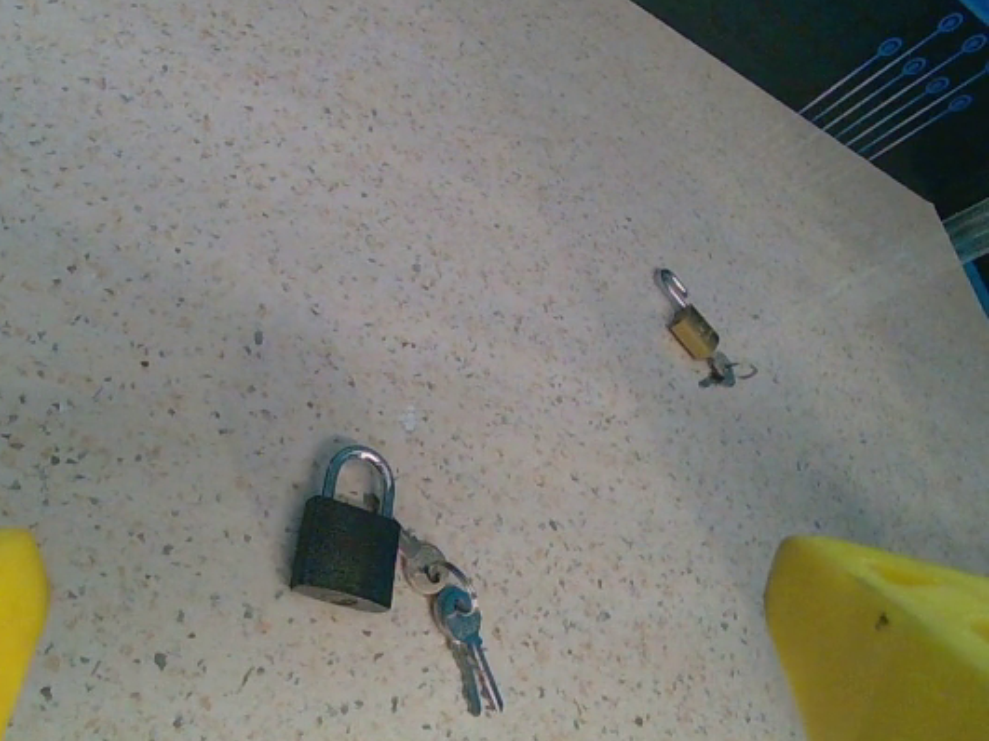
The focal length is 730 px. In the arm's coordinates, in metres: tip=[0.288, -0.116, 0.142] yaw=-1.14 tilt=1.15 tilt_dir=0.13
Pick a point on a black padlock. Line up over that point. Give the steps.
Black padlock: pixel (345, 559)
Where the gripper would land: (128, 677)
Offset right in the image ≈ 0.055 m
Offset up in the image ≈ 0.035 m
Image right, in the arm's axes = (cos(yaw), sin(yaw)) = (cos(-1.14), sin(-1.14)) = (0.418, -0.909)
Image up, in the arm's axes = (-sin(yaw), cos(yaw)) = (0.909, 0.418)
Move = offset right · image right + offset up · image up = 0.055 · (0.418, -0.909) + 0.035 · (0.909, 0.418) = (0.055, -0.035) m
Target = tip + move = (0.288, -0.116) + (0.055, -0.035) = (0.343, -0.151) m
Length of the move = √(0.055² + (-0.035)²) = 0.065 m
Already lined up (within 0.02 m)? 0.065 ≥ 0.02, so no
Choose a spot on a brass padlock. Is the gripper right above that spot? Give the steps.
Brass padlock: pixel (688, 326)
Where the gripper would land: (128, 677)
Offset right in the image ≈ 0.253 m
Offset up in the image ≈ 0.185 m
Image right, in the arm's axes = (cos(yaw), sin(yaw)) = (cos(-1.14), sin(-1.14)) = (0.418, -0.909)
Image up, in the arm's axes = (-sin(yaw), cos(yaw)) = (0.909, 0.418)
Move = offset right · image right + offset up · image up = 0.253 · (0.418, -0.909) + 0.185 · (0.909, 0.418) = (0.274, -0.153) m
Target = tip + move = (0.288, -0.116) + (0.274, -0.153) = (0.562, -0.269) m
Length of the move = √(0.274² + (-0.153)²) = 0.314 m
Lined up (within 0.02 m)? 0.314 ≥ 0.02, so no
